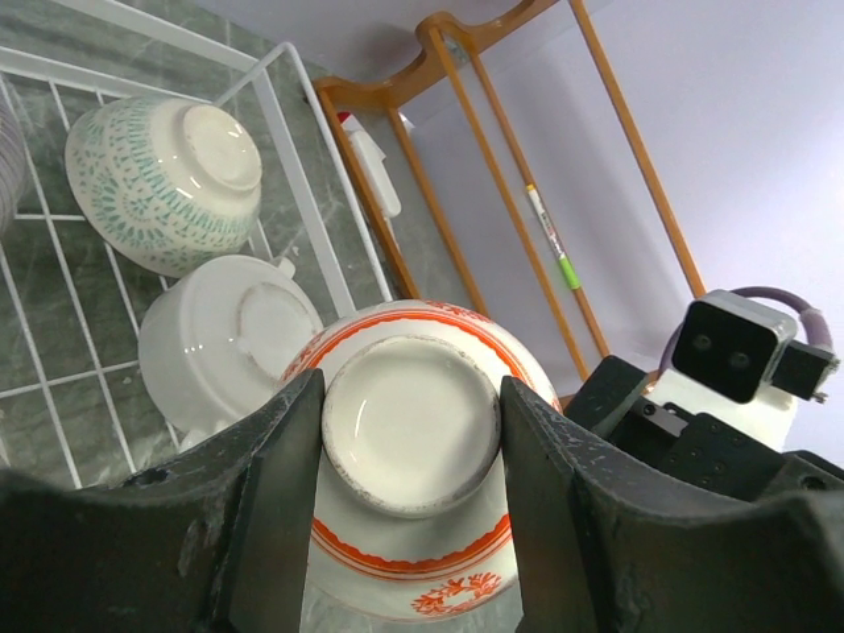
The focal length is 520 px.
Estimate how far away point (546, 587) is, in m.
0.09
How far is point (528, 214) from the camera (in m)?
0.65
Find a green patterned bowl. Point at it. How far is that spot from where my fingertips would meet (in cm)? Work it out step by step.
Where the fingertips would meet: at (425, 385), depth ≈ 14.9 cm
Green patterned bowl: at (162, 170), depth ≈ 26.9 cm
Forward = object depth − fingertip depth = 26.9 − 14.9 = 12.0 cm
Right of the fingertips ≈ -13.7 cm
Down from the fingertips ≈ -9.7 cm
Total distance = √(forward² + right² + down²) = √(12.0² + (-13.7)² + (-9.7)²) = 20.6 cm
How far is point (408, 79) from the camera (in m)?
0.64
